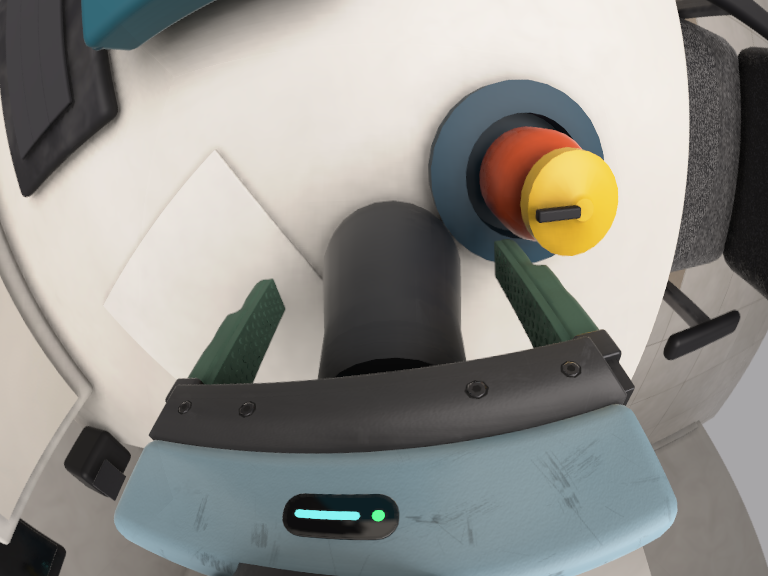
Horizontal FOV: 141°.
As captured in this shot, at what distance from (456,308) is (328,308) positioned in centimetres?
5.5

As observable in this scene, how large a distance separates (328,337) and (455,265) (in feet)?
0.254

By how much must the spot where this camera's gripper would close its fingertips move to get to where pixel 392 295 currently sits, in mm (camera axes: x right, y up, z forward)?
(4, -8, -40)

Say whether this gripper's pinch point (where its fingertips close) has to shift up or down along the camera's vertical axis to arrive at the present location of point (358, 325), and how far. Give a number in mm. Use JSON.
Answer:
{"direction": "down", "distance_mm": 18}

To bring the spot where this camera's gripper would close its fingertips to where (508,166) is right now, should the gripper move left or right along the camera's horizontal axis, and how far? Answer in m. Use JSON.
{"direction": "right", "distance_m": 0.058}

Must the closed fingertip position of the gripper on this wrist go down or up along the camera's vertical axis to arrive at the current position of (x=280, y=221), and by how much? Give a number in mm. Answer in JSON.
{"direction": "up", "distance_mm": 37}

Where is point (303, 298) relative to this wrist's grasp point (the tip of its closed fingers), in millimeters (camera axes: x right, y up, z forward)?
(-56, -13, 63)

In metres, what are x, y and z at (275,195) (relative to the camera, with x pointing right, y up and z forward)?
(-0.067, 0.057, 0.180)

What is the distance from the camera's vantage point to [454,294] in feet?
0.444

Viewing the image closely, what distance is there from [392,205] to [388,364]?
0.102 m

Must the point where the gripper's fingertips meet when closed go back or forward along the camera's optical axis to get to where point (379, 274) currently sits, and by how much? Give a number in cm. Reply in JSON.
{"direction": "back", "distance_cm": 2.9}

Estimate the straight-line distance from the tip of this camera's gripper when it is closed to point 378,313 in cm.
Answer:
5.0

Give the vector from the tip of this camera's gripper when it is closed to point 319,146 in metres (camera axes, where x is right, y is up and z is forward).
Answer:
(-0.037, 0.076, 0.012)

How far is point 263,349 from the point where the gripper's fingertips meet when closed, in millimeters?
67

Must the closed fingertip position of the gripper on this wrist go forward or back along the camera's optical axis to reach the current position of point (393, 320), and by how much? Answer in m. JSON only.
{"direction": "back", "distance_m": 0.051}

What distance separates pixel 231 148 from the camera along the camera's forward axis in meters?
0.163

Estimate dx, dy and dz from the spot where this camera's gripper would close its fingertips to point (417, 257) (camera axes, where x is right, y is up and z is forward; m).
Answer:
(0.015, 0.008, -0.019)

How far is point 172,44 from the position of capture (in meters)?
0.122

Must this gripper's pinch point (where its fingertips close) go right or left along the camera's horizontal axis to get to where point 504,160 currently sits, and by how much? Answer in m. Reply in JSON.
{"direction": "right", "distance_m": 0.057}

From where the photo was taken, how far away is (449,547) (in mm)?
32
